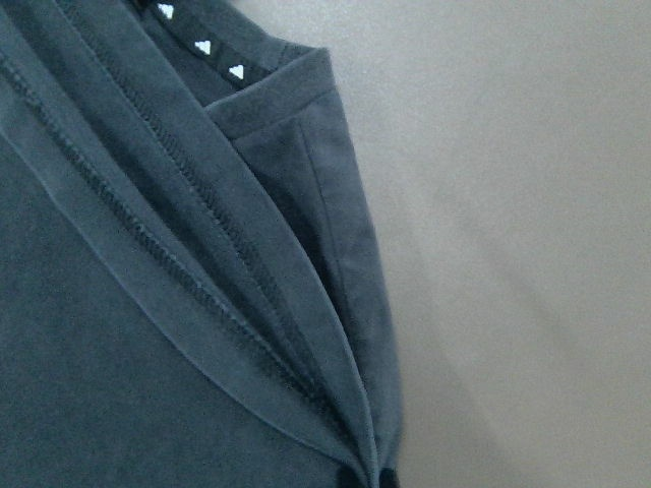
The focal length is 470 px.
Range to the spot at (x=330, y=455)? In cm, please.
Its depth is about 15.6 centimetres.
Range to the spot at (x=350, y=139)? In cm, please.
Its depth is about 17.1 centimetres.
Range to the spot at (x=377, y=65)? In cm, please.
Its depth is about 17.9 centimetres.
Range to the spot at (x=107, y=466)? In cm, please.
Its depth is about 16.3 centimetres.
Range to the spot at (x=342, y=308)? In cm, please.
Its depth is about 16.1 centimetres.
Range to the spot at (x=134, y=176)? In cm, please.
Its depth is about 17.0 centimetres.
